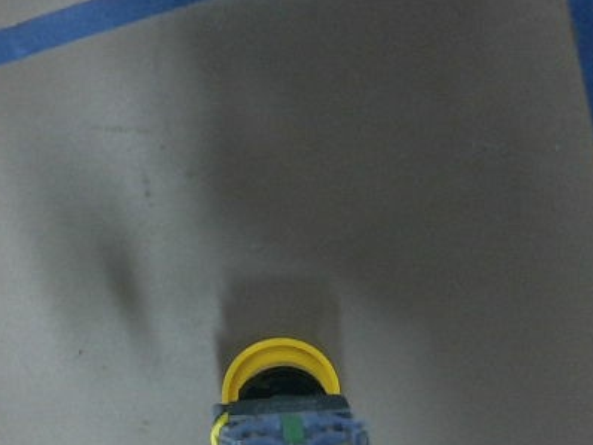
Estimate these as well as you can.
Query: Looking at this photo, what's the depth of the spot at pixel x=522, y=218 (cm)? Just the number.
Result: 23.0
Query: depth from camera for the spot at pixel x=358, y=304
Measure in cm. Just the number.
Result: 22.9
Query: How far back from the lens is the spot at pixel x=444, y=15 (cm)? Just the number.
Result: 21.9
